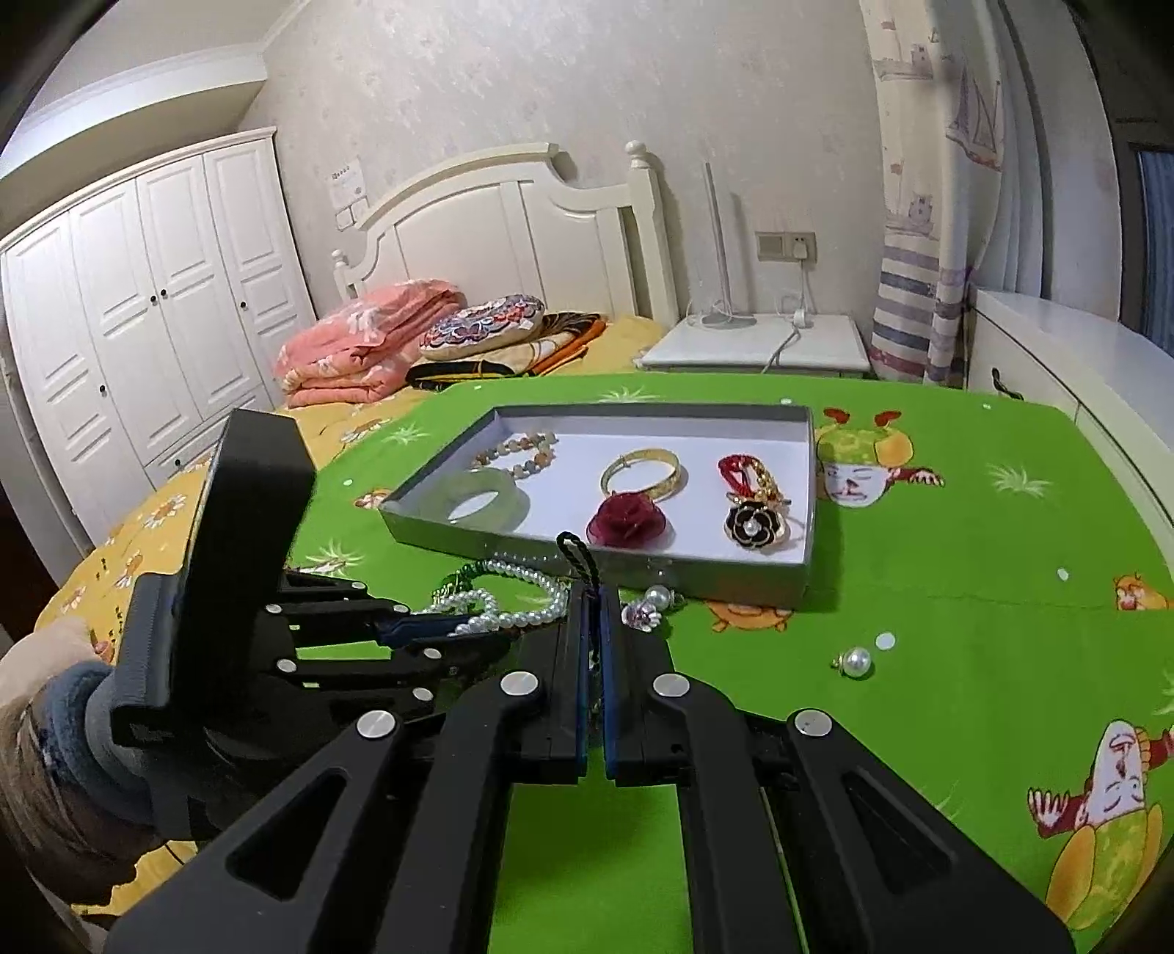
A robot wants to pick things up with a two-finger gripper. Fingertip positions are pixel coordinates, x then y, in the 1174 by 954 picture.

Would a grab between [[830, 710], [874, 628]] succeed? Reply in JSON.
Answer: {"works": true}

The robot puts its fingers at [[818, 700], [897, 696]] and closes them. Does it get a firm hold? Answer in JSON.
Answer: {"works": false, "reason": "misses"}

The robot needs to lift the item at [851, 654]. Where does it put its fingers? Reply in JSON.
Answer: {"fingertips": [[819, 653], [886, 679]]}

